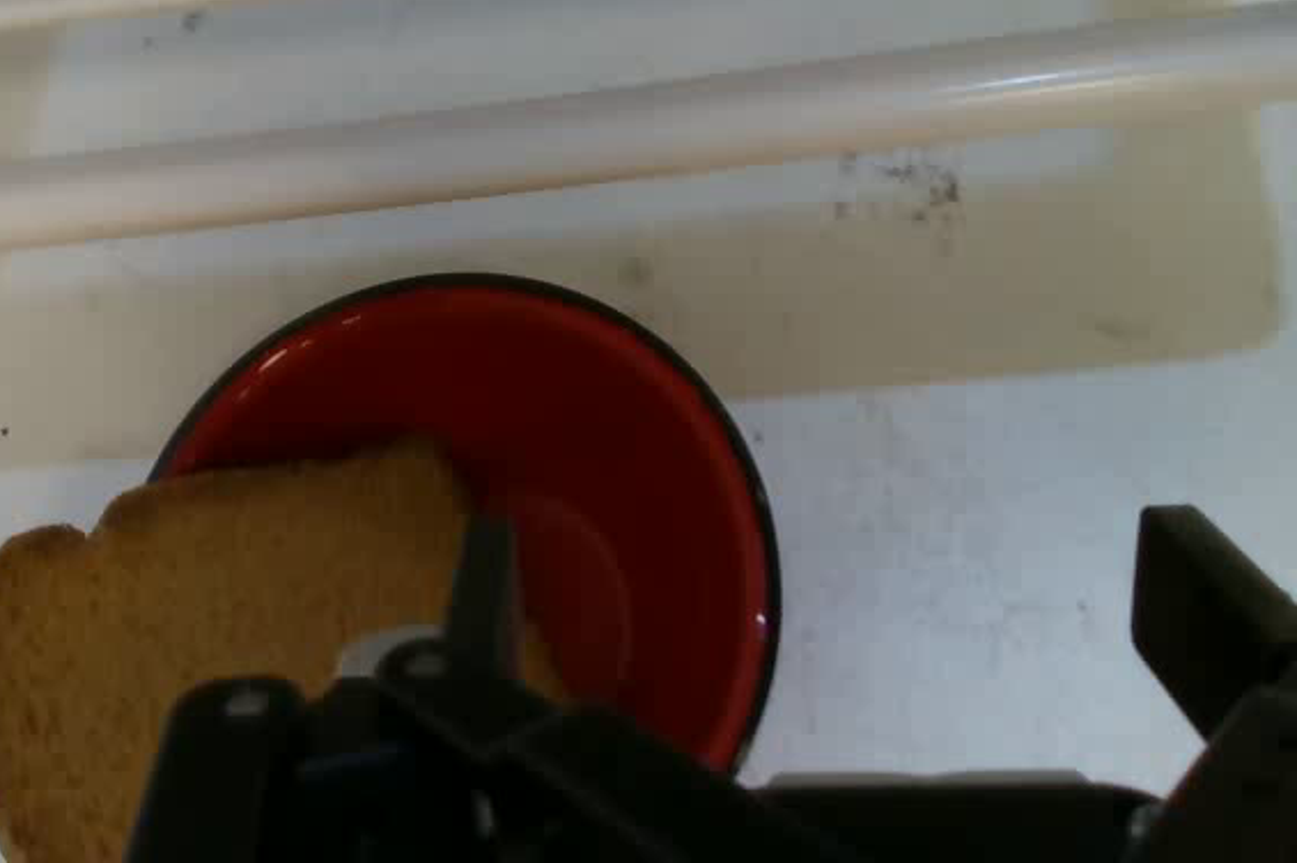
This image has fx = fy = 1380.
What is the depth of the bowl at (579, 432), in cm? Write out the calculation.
Real span ≈ 14.7 cm
Opposite edges: (272, 335), (779, 599)
Span in pixels = √((779 - 272)² + (599 - 335)²) = 572 px
Depth = focal length × real span / span in pixels = 1380 × 14.7 / 572 = 35.5 cm
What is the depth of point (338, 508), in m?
0.350
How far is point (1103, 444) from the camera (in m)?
0.377
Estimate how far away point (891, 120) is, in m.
0.281
